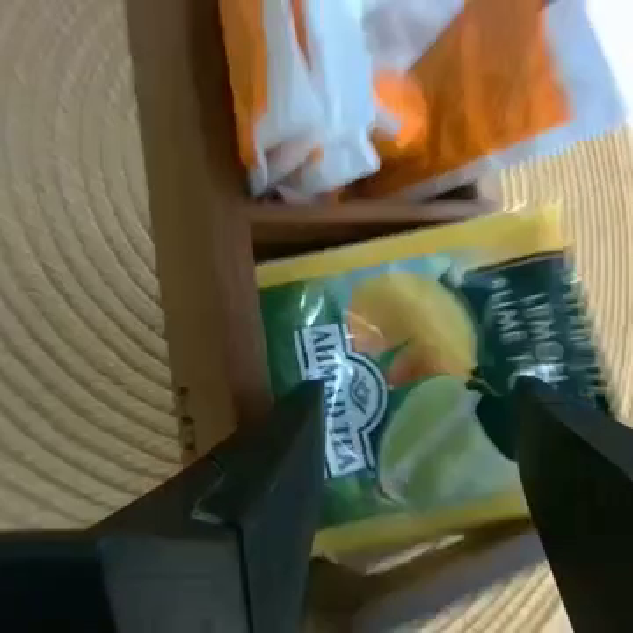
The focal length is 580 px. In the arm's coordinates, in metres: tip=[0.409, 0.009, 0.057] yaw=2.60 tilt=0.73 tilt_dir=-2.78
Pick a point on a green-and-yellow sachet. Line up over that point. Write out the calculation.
Green-and-yellow sachet: pixel (424, 408)
Spot straight below the gripper: (412, 414)
Gap right in the image ≈ 0.003 m
Gap up in the image ≈ 0.002 m
Image right, in the arm's axes = (cos(yaw), sin(yaw)) = (cos(2.60), sin(2.60)) = (-0.857, 0.516)
Image up, in the arm's axes = (-sin(yaw), cos(yaw)) = (-0.516, -0.857)
Move = gap right × image right + gap up × image up = 0.003 × (-0.857, 0.516) + 0.002 × (-0.516, -0.857) = (-0.004, 0.000) m
New position = tip + move = (0.409, 0.009) + (-0.004, 0.000) = (0.405, 0.009) m
Distance to move = √((-0.004)² + 0.000²) = 0.004 m
Already lined up (within 0.02 m)? 0.004 < 0.02, so yes
